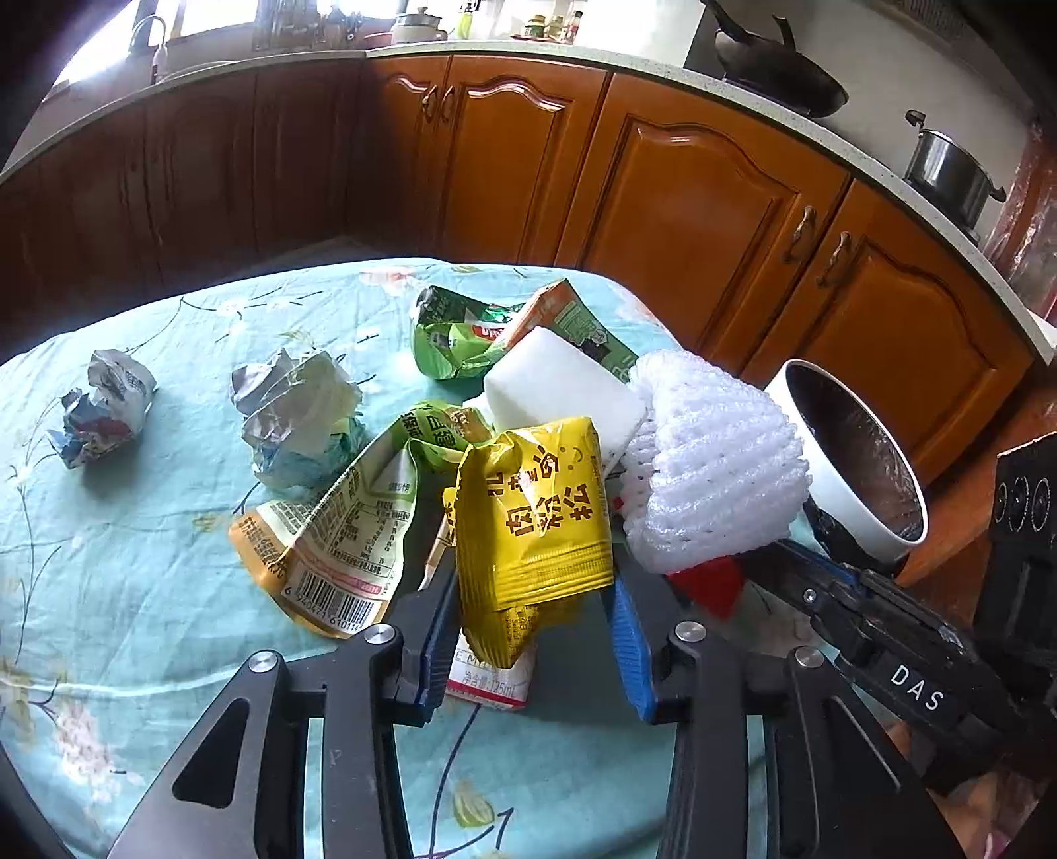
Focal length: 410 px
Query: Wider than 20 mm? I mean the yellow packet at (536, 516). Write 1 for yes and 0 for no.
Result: 1
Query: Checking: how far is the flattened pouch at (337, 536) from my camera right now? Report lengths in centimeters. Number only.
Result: 12.5
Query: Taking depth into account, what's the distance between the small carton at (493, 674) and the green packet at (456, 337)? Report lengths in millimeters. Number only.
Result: 159
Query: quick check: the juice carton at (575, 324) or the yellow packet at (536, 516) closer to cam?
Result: yellow packet
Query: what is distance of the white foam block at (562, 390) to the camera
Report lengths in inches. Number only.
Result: 4.9
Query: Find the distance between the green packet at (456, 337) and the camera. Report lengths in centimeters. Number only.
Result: 20.3
